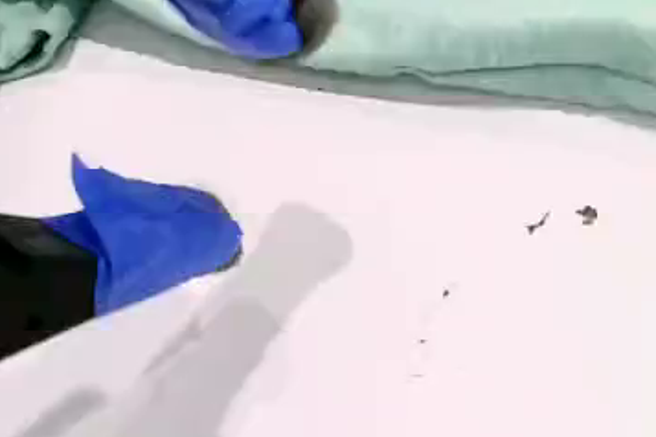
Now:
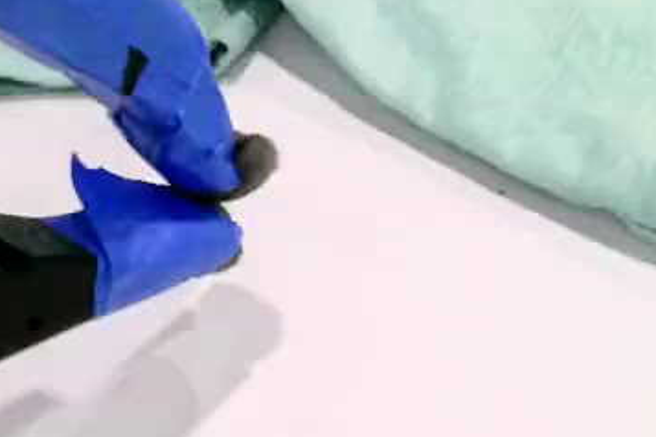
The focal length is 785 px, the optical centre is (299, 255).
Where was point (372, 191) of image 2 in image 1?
[208, 115]
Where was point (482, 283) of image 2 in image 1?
[320, 158]
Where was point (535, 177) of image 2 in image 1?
[338, 64]
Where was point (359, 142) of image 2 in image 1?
[186, 80]
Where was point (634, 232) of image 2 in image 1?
[428, 81]
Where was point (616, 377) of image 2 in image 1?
[442, 193]
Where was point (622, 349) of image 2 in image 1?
[441, 172]
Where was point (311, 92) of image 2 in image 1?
[132, 53]
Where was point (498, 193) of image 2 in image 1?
[314, 87]
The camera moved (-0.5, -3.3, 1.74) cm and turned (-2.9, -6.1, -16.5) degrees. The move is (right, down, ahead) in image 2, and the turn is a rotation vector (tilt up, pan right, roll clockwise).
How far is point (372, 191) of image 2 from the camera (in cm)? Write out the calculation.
Same point in image 1: (208, 115)
Lens distortion: too large to triangulate
Depth ~ 17.1 cm
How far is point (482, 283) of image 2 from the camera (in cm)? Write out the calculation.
Same point in image 1: (320, 158)
Lens distortion: too large to triangulate
Depth ~ 15.1 cm
